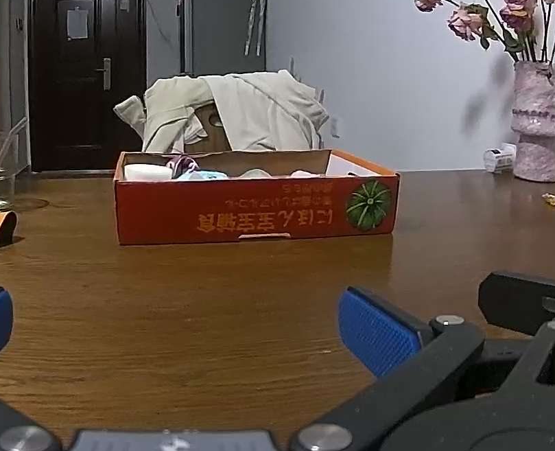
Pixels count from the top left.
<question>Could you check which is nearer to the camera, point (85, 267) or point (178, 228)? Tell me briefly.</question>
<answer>Point (85, 267), it seems.</answer>
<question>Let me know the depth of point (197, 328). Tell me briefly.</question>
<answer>Roughly 36.5 cm from the viewpoint.</answer>
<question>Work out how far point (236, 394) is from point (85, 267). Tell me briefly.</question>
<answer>Around 24.5 cm.</answer>
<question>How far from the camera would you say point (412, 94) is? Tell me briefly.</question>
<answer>Roughly 161.5 cm from the viewpoint.</answer>
